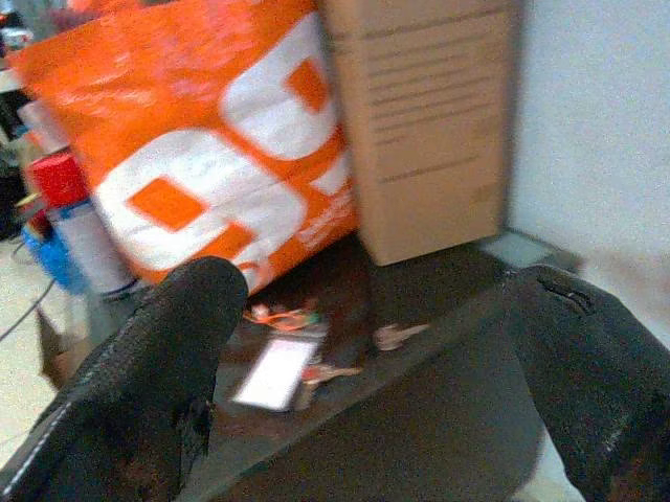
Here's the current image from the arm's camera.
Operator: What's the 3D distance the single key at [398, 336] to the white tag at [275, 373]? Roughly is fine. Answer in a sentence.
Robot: Going straight from the single key at [398, 336] to the white tag at [275, 373] covers 13 centimeters.
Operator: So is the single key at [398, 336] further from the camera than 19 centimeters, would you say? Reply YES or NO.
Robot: YES.
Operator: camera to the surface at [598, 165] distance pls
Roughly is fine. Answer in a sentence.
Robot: The surface at [598, 165] appears at a camera distance of 47 centimeters.
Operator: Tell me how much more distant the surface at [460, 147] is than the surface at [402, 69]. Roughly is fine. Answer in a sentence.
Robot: From the camera, the surface at [460, 147] is more distant than the surface at [402, 69] by 7 centimeters.
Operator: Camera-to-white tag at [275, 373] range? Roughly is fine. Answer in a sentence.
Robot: From the lens, the white tag at [275, 373] is about 43 centimeters away.
